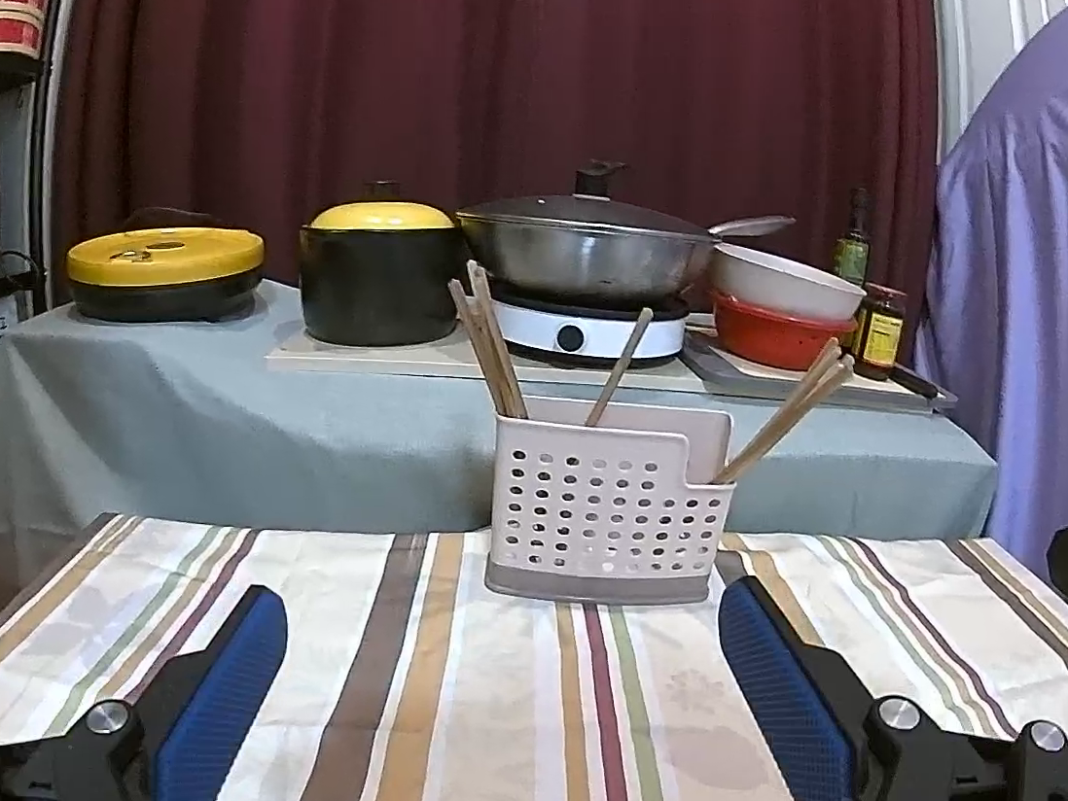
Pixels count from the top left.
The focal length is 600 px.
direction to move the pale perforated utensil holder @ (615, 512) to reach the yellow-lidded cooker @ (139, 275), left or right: left
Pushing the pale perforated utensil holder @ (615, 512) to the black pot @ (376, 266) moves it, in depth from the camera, farther
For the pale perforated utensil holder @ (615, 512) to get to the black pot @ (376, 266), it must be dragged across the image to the left.
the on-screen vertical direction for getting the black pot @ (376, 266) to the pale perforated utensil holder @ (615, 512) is down
